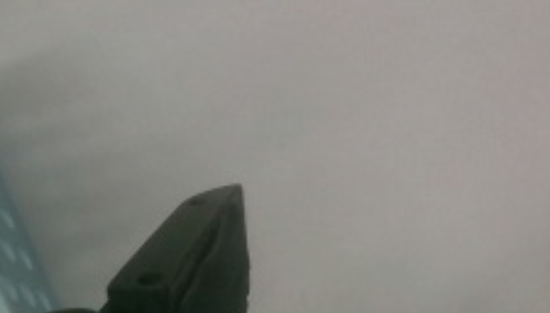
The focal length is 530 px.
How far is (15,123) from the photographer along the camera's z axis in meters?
0.220

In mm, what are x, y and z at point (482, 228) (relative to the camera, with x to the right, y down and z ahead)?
(91, 32, 221)

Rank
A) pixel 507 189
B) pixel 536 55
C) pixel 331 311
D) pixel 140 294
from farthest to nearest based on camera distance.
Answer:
pixel 536 55 → pixel 507 189 → pixel 331 311 → pixel 140 294

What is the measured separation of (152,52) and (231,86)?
0.115 feet

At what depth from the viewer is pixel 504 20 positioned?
10.18 inches

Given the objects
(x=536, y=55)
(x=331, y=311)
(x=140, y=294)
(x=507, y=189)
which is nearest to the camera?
(x=140, y=294)

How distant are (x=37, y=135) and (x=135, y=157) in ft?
0.120

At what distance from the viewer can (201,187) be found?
0.217m

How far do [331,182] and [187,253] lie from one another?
14.8cm

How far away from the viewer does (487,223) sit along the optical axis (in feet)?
0.730

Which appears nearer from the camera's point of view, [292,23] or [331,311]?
[331,311]

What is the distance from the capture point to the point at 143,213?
8.35 inches

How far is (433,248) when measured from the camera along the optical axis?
8.53 inches

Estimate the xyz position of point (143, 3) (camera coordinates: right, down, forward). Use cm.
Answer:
(-5.5, -6.5, 24.2)

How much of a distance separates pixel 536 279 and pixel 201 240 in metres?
0.187

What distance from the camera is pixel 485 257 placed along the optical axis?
217 mm

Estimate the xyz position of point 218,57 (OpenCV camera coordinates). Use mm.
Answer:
(-23, -42, 237)

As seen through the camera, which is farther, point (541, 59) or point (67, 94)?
point (541, 59)

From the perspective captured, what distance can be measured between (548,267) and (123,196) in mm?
181

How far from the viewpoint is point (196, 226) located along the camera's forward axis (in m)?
0.087

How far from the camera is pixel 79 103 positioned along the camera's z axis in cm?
22.5

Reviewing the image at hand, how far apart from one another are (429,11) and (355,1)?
0.037m

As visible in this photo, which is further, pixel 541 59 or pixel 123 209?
pixel 541 59
